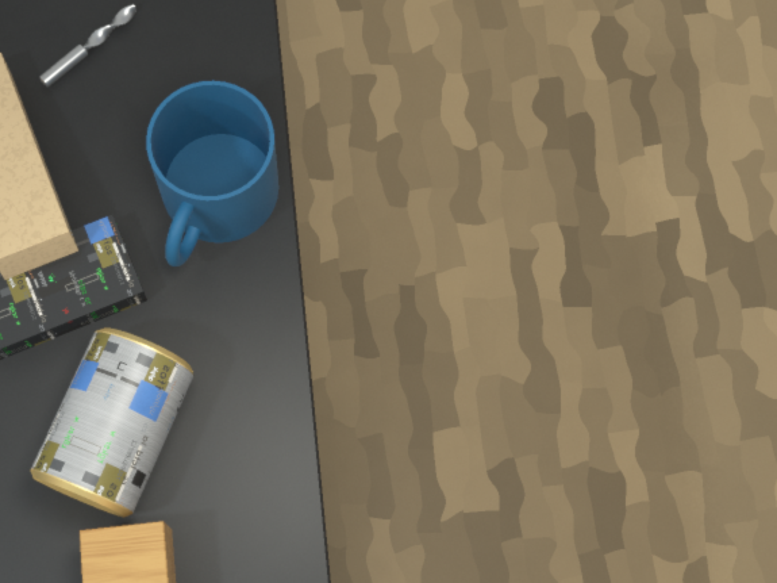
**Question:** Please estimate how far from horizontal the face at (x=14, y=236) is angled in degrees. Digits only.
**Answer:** 10

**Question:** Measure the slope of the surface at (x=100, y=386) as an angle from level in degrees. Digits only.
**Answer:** 17

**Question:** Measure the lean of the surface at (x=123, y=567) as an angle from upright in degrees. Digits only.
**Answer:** 90

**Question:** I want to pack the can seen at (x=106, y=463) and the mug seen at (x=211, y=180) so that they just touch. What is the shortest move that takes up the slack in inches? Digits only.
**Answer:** 2.3

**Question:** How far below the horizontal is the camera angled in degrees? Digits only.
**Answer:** 75

